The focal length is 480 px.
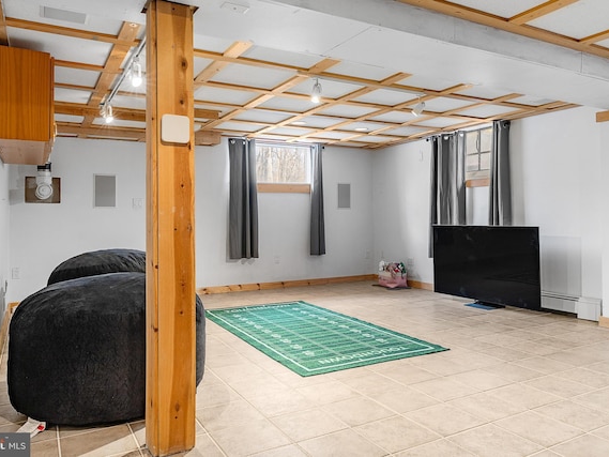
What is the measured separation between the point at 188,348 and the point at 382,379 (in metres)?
1.71

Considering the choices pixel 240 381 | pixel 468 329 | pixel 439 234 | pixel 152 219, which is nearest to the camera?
pixel 152 219

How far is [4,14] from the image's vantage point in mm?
3086

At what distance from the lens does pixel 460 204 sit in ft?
23.2

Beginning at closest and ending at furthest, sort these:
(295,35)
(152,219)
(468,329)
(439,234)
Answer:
(152,219), (295,35), (468,329), (439,234)

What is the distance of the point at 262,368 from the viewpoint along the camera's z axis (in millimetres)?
3926

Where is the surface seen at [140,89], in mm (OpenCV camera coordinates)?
(-1662, -1413, 4847)

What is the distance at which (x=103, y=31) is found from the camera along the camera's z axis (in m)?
3.39

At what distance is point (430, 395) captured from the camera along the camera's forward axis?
130 inches

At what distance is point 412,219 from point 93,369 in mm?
6338

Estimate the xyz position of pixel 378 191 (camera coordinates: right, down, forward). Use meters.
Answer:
(1.39, -0.70, 9.01)

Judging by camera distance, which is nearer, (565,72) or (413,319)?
(565,72)

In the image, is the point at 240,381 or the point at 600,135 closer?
the point at 240,381

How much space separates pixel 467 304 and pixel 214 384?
4146 mm

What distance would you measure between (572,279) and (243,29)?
494 cm

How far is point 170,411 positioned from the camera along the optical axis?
2480 mm

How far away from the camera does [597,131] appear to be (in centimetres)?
552

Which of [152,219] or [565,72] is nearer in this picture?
[152,219]

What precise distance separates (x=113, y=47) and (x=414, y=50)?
7.40 ft

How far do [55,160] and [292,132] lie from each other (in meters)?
3.46

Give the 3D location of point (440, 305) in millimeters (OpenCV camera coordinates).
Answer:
(1839, 1042, 6507)

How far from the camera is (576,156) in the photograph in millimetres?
5759

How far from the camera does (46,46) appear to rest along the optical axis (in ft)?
12.0
